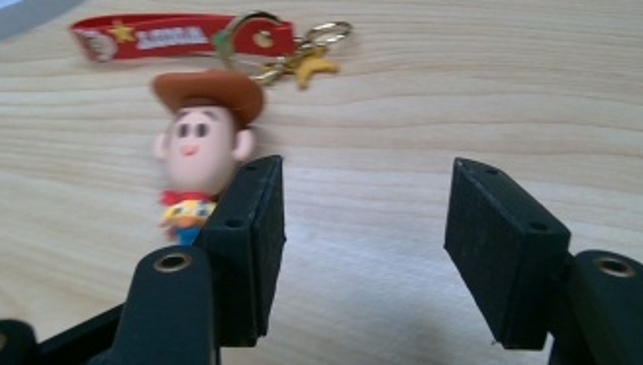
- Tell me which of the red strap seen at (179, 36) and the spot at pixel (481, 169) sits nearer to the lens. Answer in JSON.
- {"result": "spot at pixel (481, 169)"}
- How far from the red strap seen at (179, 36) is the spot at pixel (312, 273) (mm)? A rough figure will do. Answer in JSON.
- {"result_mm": 127}
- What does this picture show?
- A black two-jawed gripper is open over a light wood-grain table, with a small cowboy figure on a red strap keychain lying to the left.
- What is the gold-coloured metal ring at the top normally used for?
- Holding keys
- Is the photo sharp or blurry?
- Somewhat blurry
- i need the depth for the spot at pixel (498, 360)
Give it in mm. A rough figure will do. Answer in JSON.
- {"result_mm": 119}
